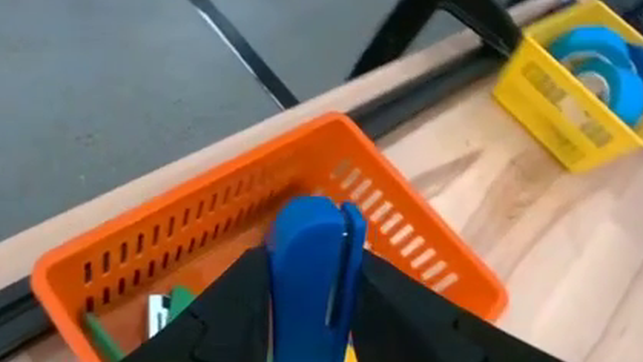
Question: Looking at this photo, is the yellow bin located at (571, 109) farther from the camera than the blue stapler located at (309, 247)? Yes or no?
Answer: Yes

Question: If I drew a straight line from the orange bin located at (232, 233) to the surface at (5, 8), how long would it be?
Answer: 145.8 cm

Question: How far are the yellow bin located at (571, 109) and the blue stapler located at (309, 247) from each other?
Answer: 33.1 cm

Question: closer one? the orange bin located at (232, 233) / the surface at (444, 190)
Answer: The orange bin located at (232, 233)

